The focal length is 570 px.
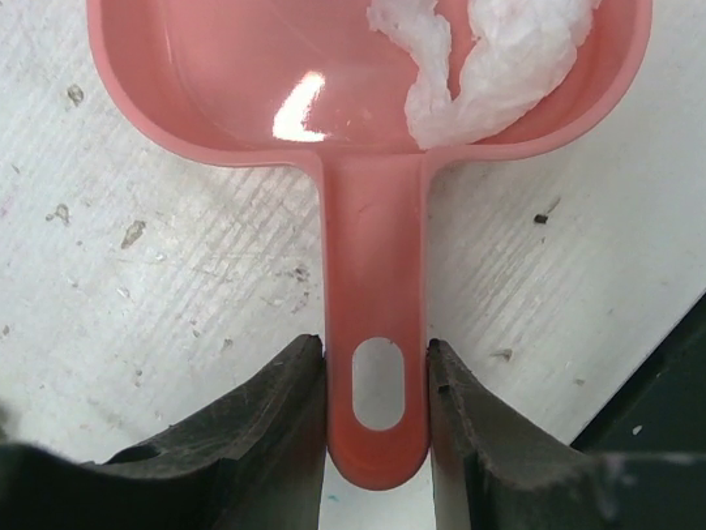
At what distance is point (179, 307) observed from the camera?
18.7cm

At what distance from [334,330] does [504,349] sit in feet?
0.227

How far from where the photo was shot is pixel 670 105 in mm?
163

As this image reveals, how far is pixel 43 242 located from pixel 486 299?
143 mm

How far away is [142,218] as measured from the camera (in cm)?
18.4

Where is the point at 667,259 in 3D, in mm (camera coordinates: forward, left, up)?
(170, -99, 2)

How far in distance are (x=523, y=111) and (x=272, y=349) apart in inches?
4.21

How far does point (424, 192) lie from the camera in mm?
134

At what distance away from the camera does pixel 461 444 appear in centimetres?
7.9

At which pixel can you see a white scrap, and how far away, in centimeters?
[497,43], 15.1 centimeters

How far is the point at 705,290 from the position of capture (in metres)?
0.170

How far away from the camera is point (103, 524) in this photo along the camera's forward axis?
0.032m

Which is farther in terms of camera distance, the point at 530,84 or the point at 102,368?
the point at 102,368

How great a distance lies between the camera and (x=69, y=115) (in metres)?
0.180

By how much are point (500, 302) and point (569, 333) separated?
2.5 centimetres

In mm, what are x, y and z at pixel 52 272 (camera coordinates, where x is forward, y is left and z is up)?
(189, 97, -3)

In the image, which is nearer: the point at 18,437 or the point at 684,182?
the point at 684,182

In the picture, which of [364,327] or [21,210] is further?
[21,210]

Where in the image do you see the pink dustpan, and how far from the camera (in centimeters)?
[223, 56], 16.8 centimeters
